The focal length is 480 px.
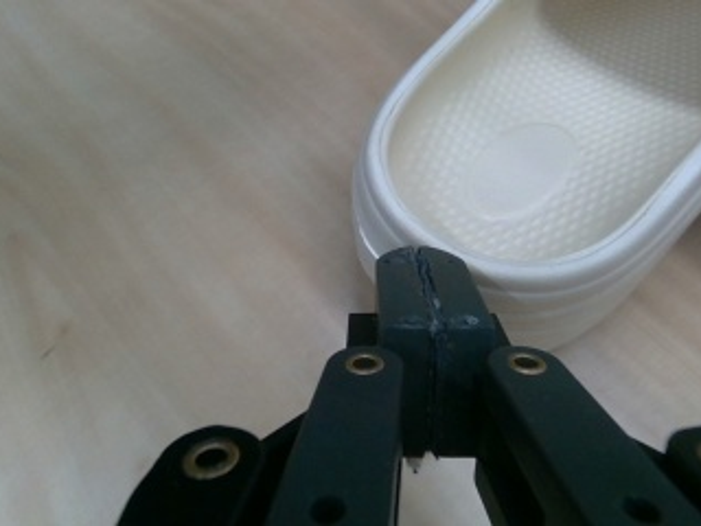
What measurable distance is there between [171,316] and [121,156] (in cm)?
8.0

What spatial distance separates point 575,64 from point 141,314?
0.191 m

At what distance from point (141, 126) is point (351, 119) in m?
0.092

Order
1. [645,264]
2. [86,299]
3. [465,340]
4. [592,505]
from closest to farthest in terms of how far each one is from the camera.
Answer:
[592,505] → [465,340] → [645,264] → [86,299]

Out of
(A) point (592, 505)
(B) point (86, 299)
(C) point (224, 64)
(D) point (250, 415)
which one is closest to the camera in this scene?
(A) point (592, 505)

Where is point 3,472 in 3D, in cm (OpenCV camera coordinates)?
(-10.7, 6.5, 15.3)

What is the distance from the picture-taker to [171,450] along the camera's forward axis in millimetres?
60

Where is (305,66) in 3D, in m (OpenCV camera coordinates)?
(-0.020, -0.090, 0.220)

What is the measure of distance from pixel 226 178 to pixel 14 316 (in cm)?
9.0

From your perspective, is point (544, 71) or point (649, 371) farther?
point (544, 71)

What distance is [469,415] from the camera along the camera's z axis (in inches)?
3.14

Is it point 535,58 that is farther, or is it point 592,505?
point 535,58

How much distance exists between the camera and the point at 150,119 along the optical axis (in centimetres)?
21.4

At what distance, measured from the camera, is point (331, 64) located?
219mm

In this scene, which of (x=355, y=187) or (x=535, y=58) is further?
(x=535, y=58)

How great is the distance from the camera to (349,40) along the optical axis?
22.5 centimetres

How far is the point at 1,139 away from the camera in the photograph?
216mm

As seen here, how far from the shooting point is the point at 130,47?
236 millimetres

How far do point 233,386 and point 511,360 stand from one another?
0.355ft

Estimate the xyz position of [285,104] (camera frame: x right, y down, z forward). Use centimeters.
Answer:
(-2.8, -7.0, 21.1)

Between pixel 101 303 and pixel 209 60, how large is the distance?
0.123m

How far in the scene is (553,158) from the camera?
0.565 feet

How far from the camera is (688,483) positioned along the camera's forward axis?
2.09 inches
